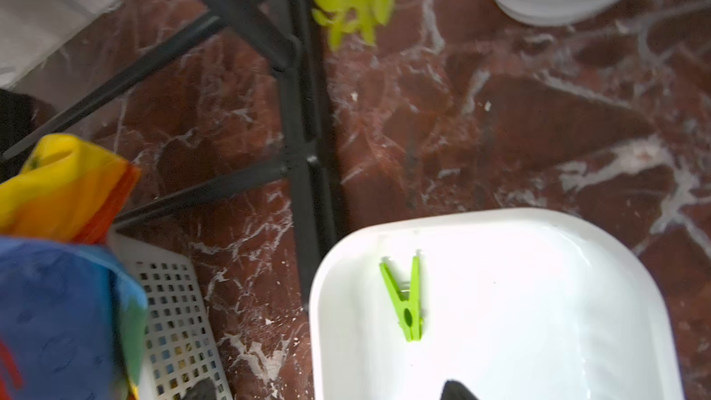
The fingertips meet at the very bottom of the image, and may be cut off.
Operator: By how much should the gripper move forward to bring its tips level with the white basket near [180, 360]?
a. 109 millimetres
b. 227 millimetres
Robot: a. 109 millimetres
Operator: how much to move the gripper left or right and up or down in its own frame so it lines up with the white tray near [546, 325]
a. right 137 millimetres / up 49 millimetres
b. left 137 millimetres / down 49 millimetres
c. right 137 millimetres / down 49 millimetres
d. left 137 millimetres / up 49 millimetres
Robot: c. right 137 millimetres / down 49 millimetres
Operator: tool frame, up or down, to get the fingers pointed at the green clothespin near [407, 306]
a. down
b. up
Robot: a. down
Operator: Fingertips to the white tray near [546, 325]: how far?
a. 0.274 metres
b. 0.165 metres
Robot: b. 0.165 metres
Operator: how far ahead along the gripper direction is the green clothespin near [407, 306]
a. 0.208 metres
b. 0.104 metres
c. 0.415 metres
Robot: b. 0.104 metres
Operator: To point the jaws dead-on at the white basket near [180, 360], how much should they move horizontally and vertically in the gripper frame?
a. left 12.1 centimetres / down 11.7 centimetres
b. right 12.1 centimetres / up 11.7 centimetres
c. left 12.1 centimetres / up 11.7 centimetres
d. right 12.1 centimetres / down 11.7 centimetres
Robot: a. left 12.1 centimetres / down 11.7 centimetres
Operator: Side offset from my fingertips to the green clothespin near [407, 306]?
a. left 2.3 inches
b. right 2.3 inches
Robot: b. right 2.3 inches
